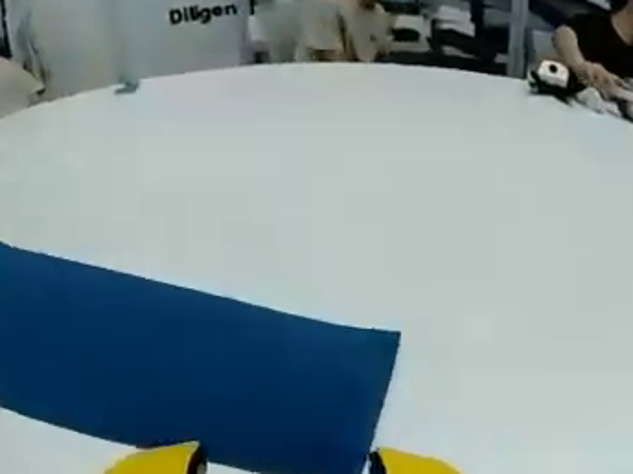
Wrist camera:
Which is the closer of the two, the white table at <530, 237> or pixel <444, 45>?
The white table at <530, 237>.
What's the length of the vector from pixel <107, 243> to the white table at <530, 237>? Answer in millimetres.
346 mm.
I'm trying to figure out if pixel <558, 274> or pixel <319, 421> is closer to the camera. Which?
Pixel <319, 421>.
depth from camera for pixel <107, 243>
Answer in millimetres.
283 mm.
how far away is pixel <587, 379> from the camera in this shot
Answer in millimetres.
173 mm.
How far is pixel <567, 440> from where the picture was taken? Answer in millimetres.
145 mm.
